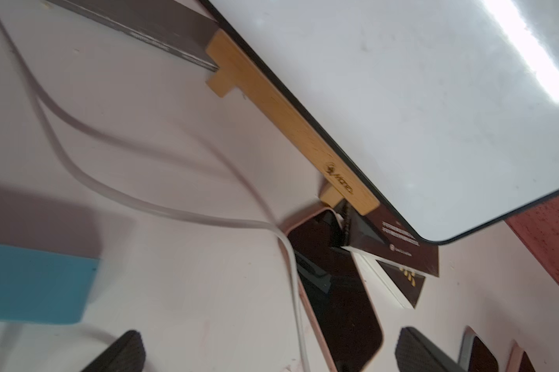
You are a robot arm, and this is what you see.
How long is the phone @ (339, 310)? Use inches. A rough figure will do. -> 6 inches or so.
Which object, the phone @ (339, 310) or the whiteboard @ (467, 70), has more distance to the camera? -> I'd go with the phone.
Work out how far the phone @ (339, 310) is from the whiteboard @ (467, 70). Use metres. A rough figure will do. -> The distance is about 0.21 metres.
